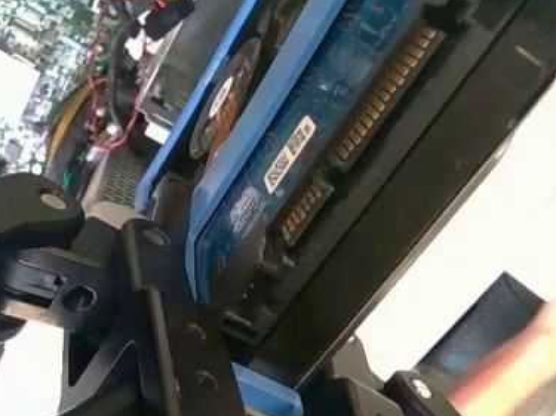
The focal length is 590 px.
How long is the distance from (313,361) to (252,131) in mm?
50

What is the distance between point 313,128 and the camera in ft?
0.360

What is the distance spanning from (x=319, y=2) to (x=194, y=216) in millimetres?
52

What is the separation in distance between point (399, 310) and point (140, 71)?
1.162ft

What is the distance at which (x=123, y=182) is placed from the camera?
14.02 inches

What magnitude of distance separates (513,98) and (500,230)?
1.629ft

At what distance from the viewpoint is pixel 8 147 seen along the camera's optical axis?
1.402 ft

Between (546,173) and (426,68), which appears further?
(546,173)

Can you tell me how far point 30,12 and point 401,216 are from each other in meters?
0.374

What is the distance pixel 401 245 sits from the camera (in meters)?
0.101

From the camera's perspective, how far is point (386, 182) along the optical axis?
9.8 centimetres

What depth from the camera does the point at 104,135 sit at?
1.169 ft

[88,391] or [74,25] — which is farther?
[74,25]

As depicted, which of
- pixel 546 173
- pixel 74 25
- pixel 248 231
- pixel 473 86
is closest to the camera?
pixel 473 86

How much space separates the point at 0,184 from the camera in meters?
0.101

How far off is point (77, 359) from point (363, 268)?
5.5 cm

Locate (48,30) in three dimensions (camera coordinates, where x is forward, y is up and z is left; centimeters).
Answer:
(39.9, 12.3, 15.9)

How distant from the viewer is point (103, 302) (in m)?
0.107

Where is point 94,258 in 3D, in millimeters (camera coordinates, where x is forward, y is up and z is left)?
(106, -9, 34)

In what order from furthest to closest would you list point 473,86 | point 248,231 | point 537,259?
point 537,259 → point 248,231 → point 473,86

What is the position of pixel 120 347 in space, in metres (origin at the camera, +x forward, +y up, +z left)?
(0.093, -0.023, 0.026)

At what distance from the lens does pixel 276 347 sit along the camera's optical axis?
0.358 feet
